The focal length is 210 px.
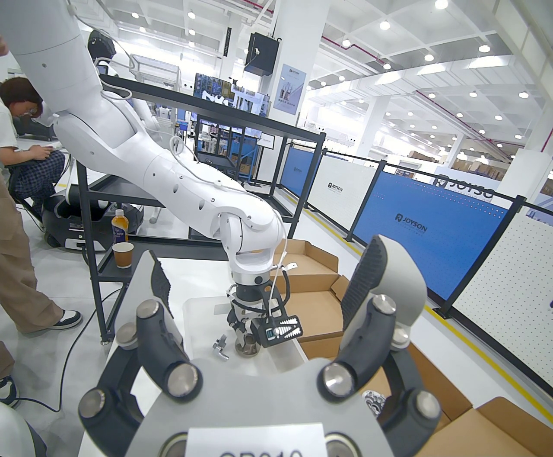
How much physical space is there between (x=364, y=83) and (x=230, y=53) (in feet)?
10.227

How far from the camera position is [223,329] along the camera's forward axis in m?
0.455

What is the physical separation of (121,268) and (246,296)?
715 millimetres

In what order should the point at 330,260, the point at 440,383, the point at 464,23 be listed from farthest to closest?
the point at 464,23
the point at 330,260
the point at 440,383

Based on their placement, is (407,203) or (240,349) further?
(407,203)

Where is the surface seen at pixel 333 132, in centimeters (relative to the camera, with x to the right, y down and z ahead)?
(179.8, -272.2, 582.7)

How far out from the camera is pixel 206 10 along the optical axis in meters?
3.569

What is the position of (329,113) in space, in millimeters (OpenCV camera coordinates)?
(1675, -3231, 5747)

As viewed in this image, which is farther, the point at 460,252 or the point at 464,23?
the point at 464,23

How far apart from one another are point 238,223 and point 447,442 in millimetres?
476

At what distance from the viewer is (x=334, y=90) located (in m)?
5.360

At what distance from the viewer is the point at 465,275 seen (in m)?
1.531

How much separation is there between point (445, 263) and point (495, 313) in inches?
18.40

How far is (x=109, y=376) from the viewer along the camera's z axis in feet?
0.219

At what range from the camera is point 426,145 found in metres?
5.776

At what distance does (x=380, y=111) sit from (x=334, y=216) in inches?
161.16

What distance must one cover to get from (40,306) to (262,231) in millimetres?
1314

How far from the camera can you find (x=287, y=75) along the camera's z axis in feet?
7.009

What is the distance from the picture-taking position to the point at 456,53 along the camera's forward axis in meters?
3.091

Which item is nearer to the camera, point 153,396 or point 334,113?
point 153,396

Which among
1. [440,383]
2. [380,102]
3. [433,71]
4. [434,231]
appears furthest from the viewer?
[380,102]

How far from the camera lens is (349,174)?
258.2 centimetres

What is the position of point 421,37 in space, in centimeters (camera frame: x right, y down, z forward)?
(242.5, -304.2, 295.8)
